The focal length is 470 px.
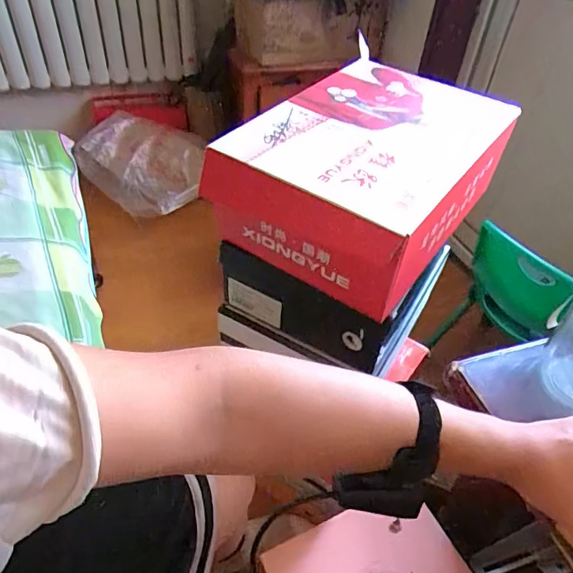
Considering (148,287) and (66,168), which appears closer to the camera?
(66,168)

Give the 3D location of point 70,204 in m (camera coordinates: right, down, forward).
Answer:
(-0.478, -0.183, 1.053)

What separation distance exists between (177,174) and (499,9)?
3.825 ft

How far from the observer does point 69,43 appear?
1.58 metres

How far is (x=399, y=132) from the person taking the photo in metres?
0.53

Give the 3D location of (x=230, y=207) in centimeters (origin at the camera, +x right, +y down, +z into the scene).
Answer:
(-6.2, -8.6, 51.9)

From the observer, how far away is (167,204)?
1654mm

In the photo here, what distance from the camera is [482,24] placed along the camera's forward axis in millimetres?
1456

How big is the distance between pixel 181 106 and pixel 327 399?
1.68m

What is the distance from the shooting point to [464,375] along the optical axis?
703mm

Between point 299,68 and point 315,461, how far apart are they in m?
1.58

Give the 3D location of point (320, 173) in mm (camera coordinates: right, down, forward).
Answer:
(33, -110, 459)

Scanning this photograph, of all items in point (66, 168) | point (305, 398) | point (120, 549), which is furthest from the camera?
point (66, 168)

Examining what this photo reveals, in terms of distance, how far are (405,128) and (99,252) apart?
4.506 feet

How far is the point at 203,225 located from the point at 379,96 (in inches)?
44.18

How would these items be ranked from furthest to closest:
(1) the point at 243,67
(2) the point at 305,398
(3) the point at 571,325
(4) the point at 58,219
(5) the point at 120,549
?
1. (1) the point at 243,67
2. (4) the point at 58,219
3. (3) the point at 571,325
4. (5) the point at 120,549
5. (2) the point at 305,398

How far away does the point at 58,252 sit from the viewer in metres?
0.96

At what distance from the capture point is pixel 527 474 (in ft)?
1.22

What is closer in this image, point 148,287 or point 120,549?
point 120,549

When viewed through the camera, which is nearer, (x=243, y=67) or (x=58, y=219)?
(x=58, y=219)

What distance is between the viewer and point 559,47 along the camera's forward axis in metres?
1.22

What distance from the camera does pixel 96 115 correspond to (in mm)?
1871

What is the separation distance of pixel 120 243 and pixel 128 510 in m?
1.34
